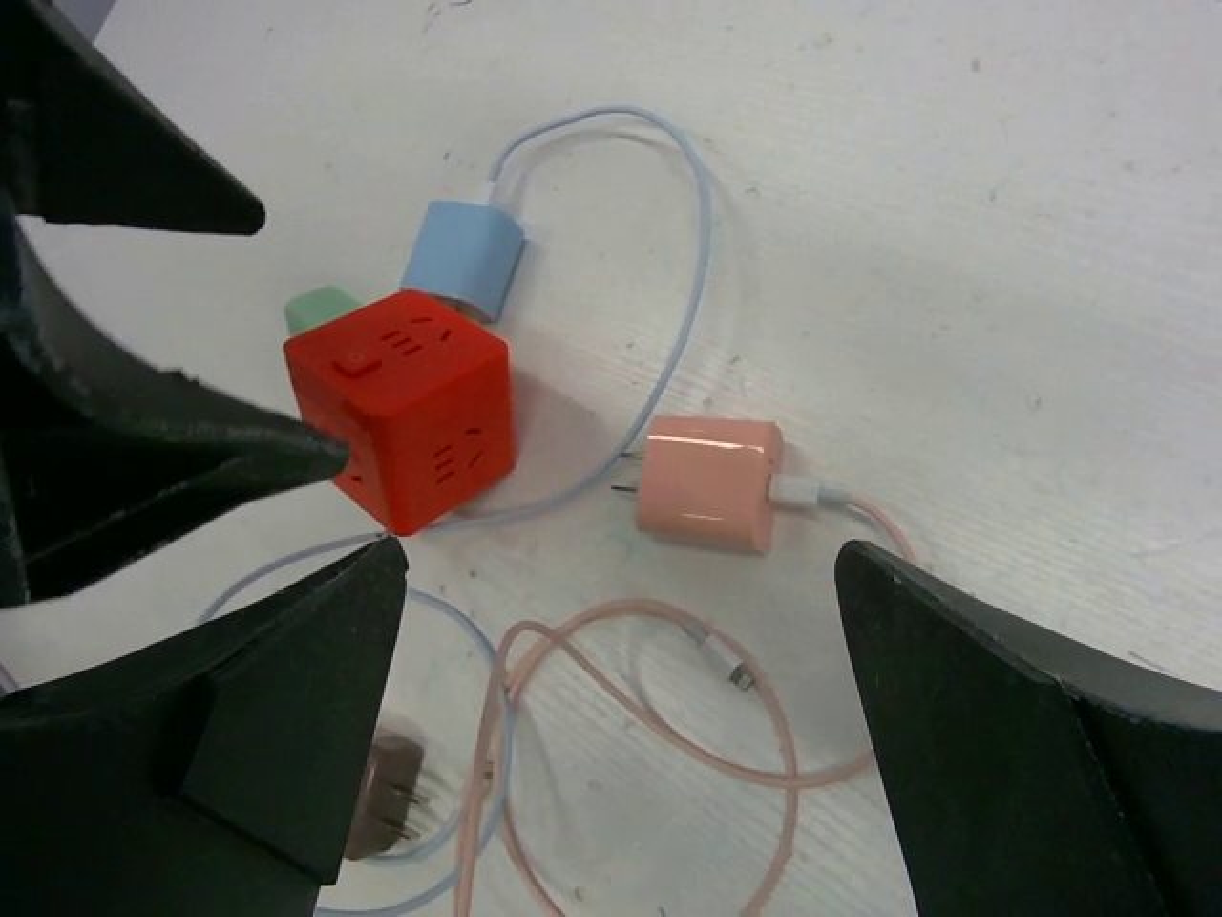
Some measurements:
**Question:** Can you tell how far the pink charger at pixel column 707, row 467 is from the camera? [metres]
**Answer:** roughly 0.247 metres

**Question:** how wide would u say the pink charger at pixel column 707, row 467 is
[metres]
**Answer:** roughly 0.043 metres

